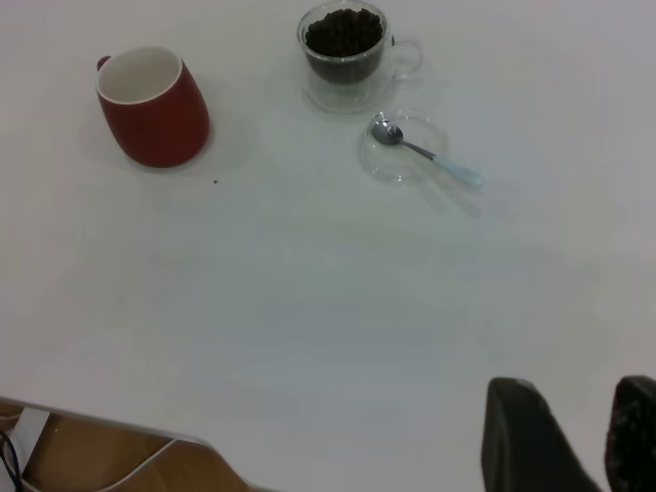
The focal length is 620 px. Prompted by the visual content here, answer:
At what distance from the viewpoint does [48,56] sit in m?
0.709

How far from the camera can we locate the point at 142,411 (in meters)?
0.480

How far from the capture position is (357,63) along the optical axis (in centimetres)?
57.1

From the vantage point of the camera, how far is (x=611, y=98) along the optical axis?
23.71 inches

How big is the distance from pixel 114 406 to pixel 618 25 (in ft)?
2.003

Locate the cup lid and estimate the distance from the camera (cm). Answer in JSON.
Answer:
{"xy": [394, 166], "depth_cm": 58.4}

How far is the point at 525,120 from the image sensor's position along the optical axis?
598 mm

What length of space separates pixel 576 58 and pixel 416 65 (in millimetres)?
159

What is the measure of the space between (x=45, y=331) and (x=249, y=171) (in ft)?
0.745

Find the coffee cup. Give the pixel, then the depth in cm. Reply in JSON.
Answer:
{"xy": [349, 66], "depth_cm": 57.3}

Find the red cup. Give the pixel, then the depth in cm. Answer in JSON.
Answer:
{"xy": [155, 114], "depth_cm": 55.7}

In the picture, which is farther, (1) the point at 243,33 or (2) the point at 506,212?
(1) the point at 243,33

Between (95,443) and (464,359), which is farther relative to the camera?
(95,443)

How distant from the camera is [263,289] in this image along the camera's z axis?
0.526m

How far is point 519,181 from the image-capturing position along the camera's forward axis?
561 mm

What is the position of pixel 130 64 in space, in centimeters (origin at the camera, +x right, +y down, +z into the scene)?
(-17.7, -17.2, 57.7)

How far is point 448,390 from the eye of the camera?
46.7cm

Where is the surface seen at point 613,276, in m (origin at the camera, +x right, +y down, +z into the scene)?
(0.232, 0.020, 0.504)

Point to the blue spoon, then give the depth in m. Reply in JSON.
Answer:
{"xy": [457, 172], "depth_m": 0.571}

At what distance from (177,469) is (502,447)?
122.6 cm
